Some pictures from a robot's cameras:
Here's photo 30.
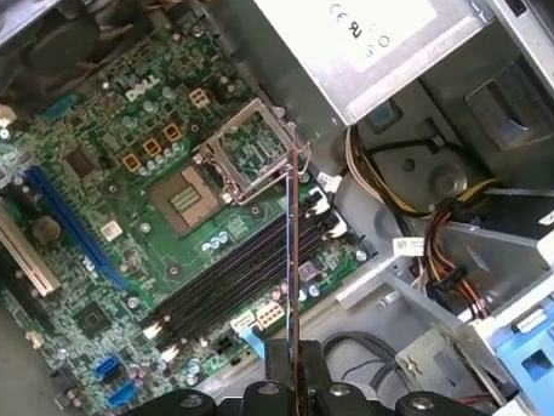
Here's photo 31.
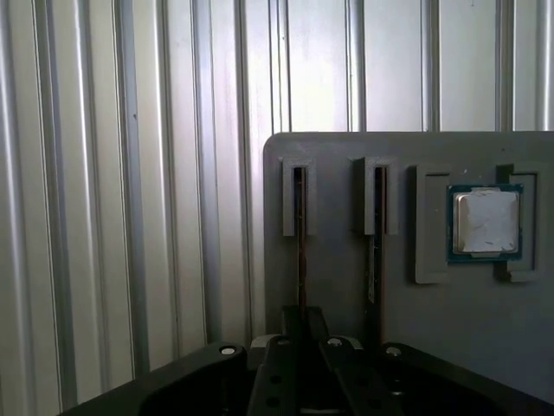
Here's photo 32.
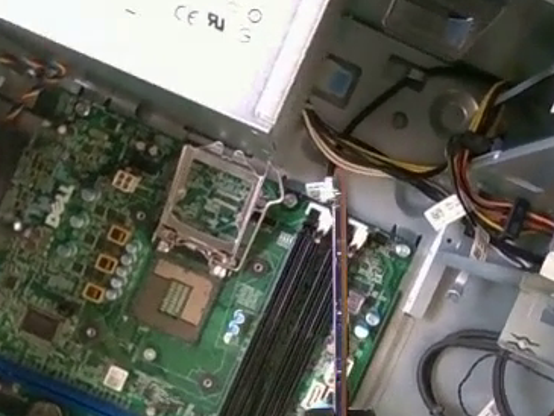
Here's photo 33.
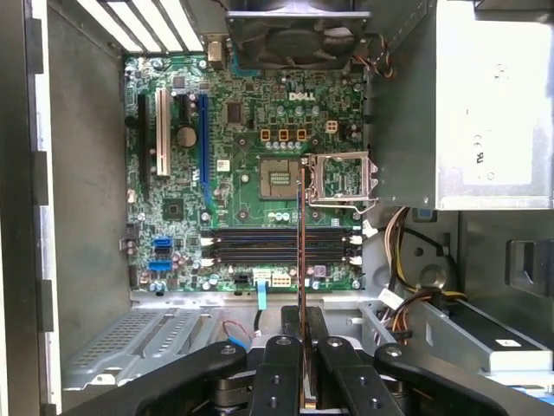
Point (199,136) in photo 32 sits 36.0 cm from the camera.
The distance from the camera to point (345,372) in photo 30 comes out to 37.4 cm.
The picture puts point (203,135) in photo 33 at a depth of 34.3 cm.
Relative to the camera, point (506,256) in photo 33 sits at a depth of 22.1 cm.
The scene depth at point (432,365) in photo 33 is 10.0 cm.
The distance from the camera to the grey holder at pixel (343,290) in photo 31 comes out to 17.4 cm.
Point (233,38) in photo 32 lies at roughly 21.1 cm from the camera.
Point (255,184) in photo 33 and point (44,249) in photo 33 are 19.7 cm apart.
